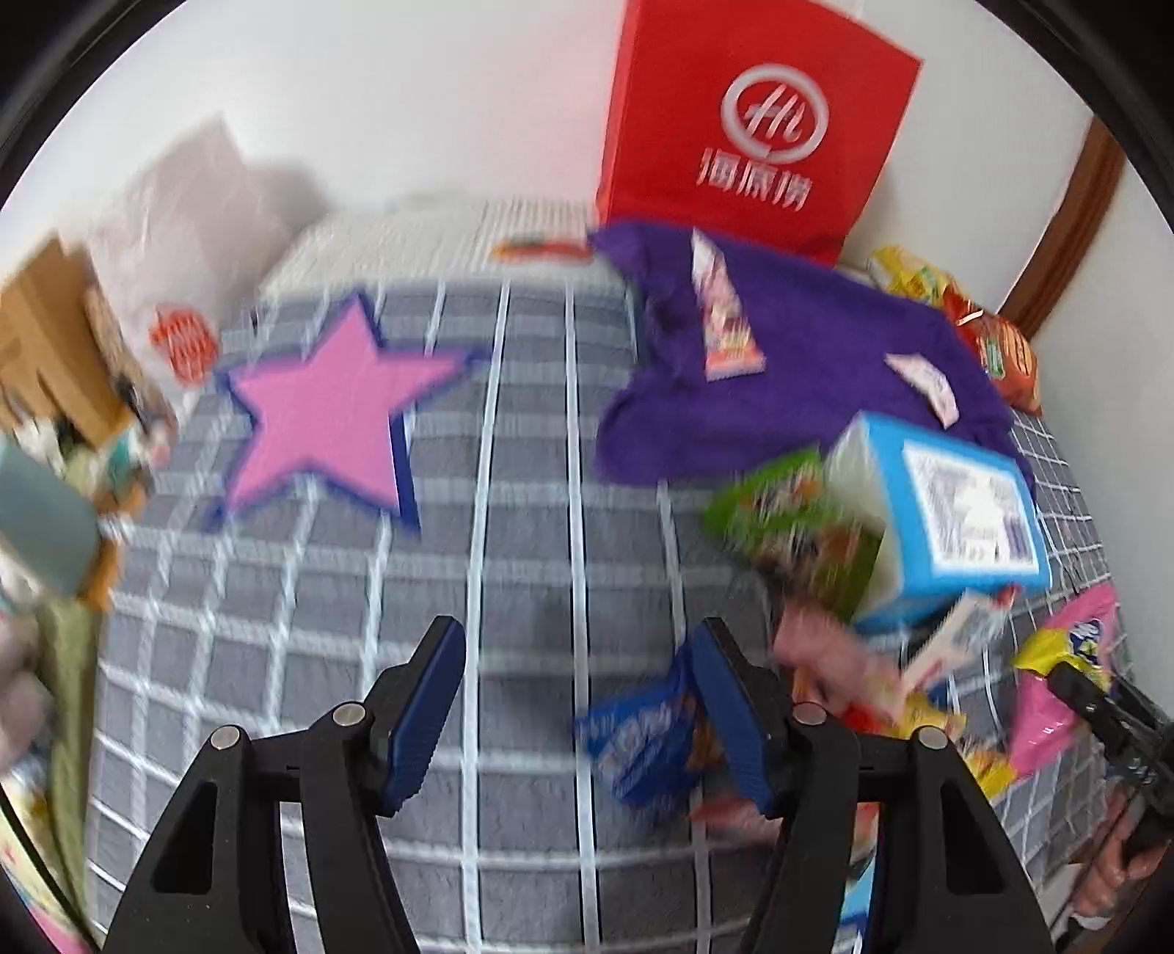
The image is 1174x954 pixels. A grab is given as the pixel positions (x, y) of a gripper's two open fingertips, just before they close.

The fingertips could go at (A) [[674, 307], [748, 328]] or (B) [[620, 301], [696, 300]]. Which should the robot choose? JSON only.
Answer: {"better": "A", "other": "finger_hits_object"}

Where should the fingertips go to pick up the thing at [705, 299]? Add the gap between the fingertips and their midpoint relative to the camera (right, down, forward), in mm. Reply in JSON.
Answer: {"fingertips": [[661, 304], [755, 325]], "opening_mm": 68, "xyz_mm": [89, -134, 278]}

